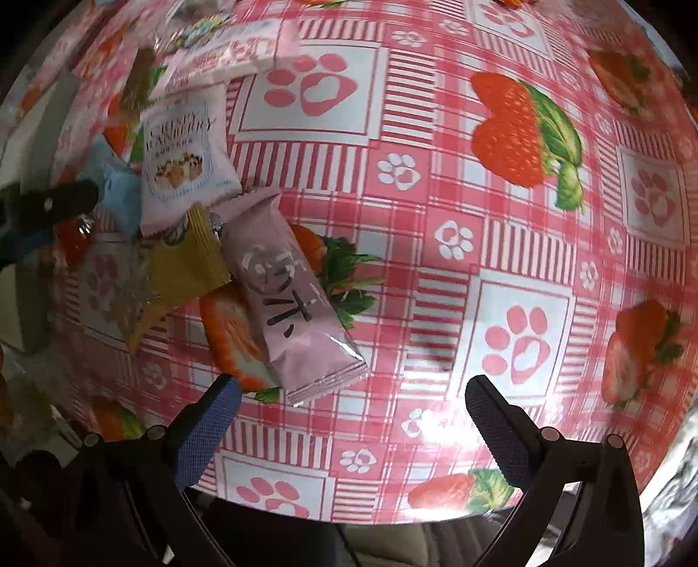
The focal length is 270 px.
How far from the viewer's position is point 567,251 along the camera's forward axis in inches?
5.20

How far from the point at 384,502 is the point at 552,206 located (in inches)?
9.35

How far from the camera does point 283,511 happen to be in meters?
0.16

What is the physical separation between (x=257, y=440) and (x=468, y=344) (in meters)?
0.15

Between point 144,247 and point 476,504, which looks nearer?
point 144,247

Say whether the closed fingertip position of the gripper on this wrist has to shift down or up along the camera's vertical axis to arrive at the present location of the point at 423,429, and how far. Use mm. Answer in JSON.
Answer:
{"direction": "down", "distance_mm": 46}

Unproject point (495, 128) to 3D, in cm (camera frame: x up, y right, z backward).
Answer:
(10.3, 8.8, -12.3)

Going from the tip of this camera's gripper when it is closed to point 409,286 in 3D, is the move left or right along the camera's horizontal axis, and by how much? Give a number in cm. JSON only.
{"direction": "right", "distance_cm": 2.9}

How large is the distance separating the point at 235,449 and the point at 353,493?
9.0cm

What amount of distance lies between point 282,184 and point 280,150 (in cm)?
2.0

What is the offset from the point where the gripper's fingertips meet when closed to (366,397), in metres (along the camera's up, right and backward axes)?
(-0.021, 0.008, -0.018)

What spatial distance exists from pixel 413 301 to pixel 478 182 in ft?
0.25

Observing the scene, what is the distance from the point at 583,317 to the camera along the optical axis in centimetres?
13.7

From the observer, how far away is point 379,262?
0.14 metres

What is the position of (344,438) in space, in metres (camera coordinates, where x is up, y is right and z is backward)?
(-0.087, -0.004, -0.151)

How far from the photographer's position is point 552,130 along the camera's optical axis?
0.391 feet

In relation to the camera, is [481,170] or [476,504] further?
[476,504]

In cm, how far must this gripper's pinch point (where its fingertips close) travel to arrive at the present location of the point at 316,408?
4.0

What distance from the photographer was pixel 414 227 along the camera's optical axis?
0.13 meters

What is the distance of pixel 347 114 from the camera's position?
123 millimetres

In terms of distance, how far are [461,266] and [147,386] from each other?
22.7 centimetres

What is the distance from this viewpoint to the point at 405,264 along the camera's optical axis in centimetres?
13.6

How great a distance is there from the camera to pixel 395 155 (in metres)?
0.13

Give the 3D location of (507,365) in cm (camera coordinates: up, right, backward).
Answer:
(-4.2, 9.7, -14.3)

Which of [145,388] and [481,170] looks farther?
[145,388]
